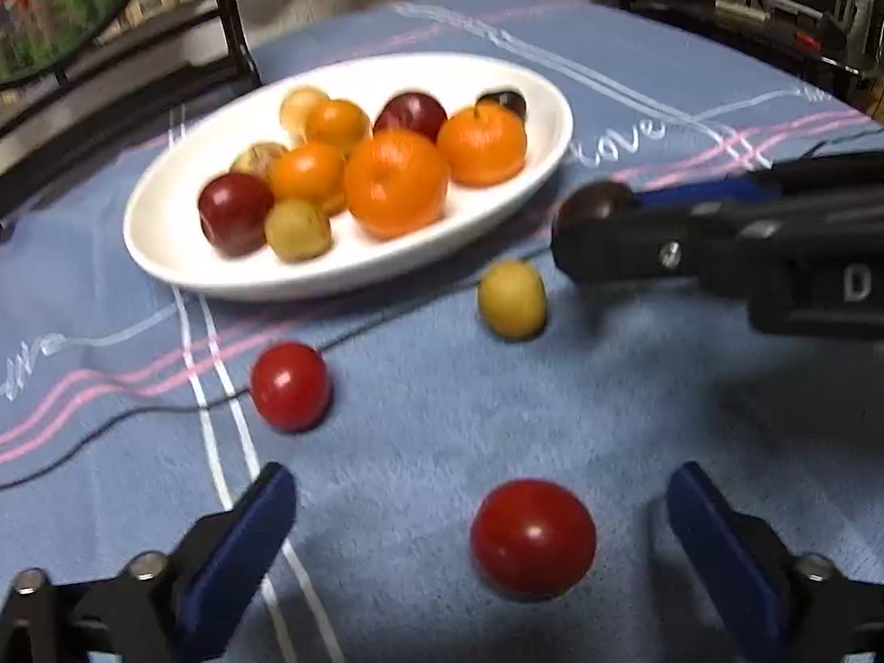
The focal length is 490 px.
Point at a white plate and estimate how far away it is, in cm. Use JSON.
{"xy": [167, 243], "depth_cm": 21.1}
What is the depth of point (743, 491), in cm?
12.9
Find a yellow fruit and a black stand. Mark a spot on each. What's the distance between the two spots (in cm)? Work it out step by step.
Yellow fruit: at (513, 294), depth: about 16.7 cm
Black stand: at (224, 69), depth: about 35.6 cm
Difference across the image: about 33.8 cm
Depth difference = 35.6 - 16.7 = 18.9 cm
Total distance = sqrt(difference across the image^2 + depth difference^2) = sqrt(33.8^2 + 18.9^2) = 38.7 cm
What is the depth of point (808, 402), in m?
0.146
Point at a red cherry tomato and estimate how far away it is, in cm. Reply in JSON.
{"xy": [530, 528], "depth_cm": 10.8}
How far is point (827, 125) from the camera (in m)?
0.277
